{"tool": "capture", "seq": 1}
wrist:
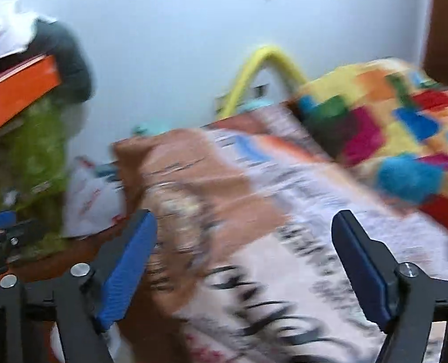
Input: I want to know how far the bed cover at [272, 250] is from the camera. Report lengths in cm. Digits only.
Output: 41.0
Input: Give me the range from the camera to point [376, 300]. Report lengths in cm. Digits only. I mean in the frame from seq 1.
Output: 7.2
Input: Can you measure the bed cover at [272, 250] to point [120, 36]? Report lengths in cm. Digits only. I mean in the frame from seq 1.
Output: 103.6
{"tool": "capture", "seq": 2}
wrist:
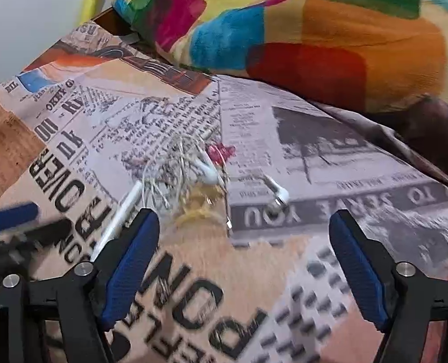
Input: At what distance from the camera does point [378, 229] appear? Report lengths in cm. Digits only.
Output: 18.5
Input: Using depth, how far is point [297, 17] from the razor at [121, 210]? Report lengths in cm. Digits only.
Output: 29.8
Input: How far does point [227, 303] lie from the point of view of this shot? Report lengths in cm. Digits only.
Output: 18.0
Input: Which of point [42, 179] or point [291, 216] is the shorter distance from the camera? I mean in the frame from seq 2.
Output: point [291, 216]
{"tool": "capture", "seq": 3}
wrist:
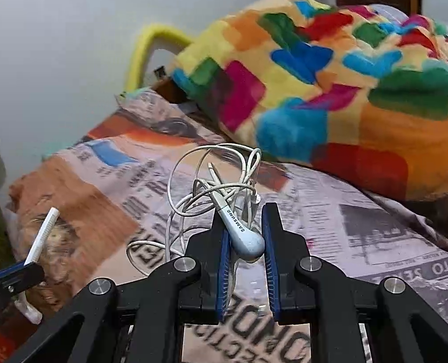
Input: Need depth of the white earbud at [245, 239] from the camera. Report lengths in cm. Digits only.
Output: 10.4
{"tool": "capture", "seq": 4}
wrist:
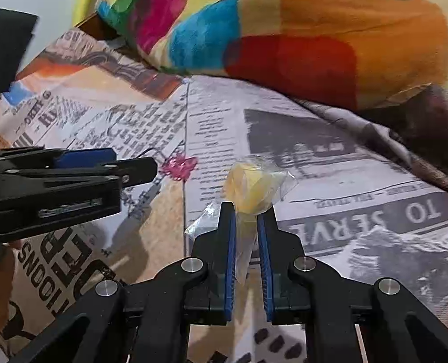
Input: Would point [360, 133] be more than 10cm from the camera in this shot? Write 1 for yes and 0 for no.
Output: 1
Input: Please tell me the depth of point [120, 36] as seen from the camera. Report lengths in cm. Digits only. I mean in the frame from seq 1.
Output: 96.6
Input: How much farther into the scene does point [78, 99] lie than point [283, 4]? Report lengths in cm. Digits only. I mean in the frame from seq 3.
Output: 37.3
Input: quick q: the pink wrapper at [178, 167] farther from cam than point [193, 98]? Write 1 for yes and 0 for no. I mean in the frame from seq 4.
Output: 0
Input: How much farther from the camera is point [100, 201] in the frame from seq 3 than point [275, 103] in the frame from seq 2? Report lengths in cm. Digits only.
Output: 18.3
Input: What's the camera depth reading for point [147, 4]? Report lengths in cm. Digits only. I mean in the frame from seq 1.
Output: 93.7
